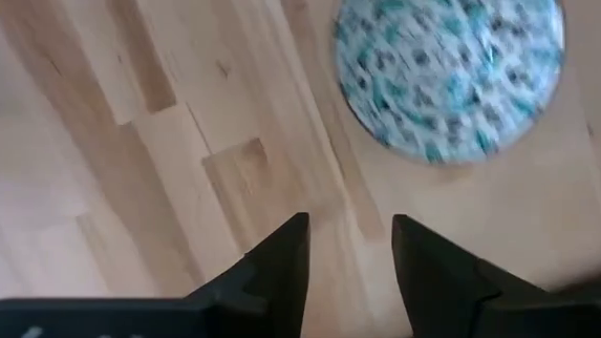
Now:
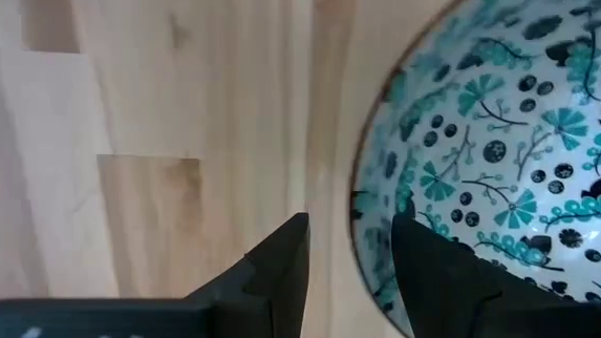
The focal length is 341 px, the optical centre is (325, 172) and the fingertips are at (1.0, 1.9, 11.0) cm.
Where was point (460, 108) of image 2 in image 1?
[387, 40]
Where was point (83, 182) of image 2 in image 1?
[198, 178]
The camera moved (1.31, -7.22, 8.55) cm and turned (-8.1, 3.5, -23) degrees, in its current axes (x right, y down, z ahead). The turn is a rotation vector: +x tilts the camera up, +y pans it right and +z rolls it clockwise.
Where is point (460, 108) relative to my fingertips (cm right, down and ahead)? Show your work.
Match in image 1: (387, 40)
Lens distortion: small
Without the rotation = (387, 40) rotated by (8.1, -3.5, 23) degrees = (428, 18)
Disparity in y = 18 - 108 = -90 px
Pixels from centre = 18 - 172 = -154 px
Depth = (focal length × move down - pixels from centre × move ahead) / disparity = (341 × (-7.22) - (-154) × 8.55) / (-90) = (-2462.02 - (-1316.7)) / (-90) = -1145.32 / (-90) = 12.7 cm
Right of the camera = (x - centre x) × depth / focal length = (460 - 325) × 12.7 / 341 = 5.0 cm
Down from the camera = (y - centre y) × depth / focal length = (108 - 172) × 12.7 / 341 = -2.4 cm
Offset = (right, down, depth) - fingertips = (5.0, -2.4, 12.7) - (1.0, 1.9, 11.0) = (4.0, -4.3, 1.7) cm
Would the fingertips close on that exact spot? no
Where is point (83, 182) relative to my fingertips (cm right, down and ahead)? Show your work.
Match in image 1: (198, 178)
Lens distortion: small
Without the rotation = (198, 178) rotated by (8.1, -3.5, 23) degrees = (190, 74)
Disparity in y = 74 - 182 = -108 px
Pixels from centre = 74 - 172 = -98 px
Depth = (focal length × move down - pixels from centre × move ahead) / disparity = (341 × (-7.22) - (-98) × 8.55) / (-108) = (-2462.02 - (-837.9)) / (-108) = -1624.12 / (-108) = 15.0 cm
Right of the camera ≈ -10.8 cm
Down from the camera ≈ 0.4 cm
Offset = (right, down, depth) - fingertips = (-10.8, 0.4, 15.0) - (1.0, 1.9, 11.0) = (-11.8, -1.5, 4.0) cm
Would the fingertips close on that exact spot? no
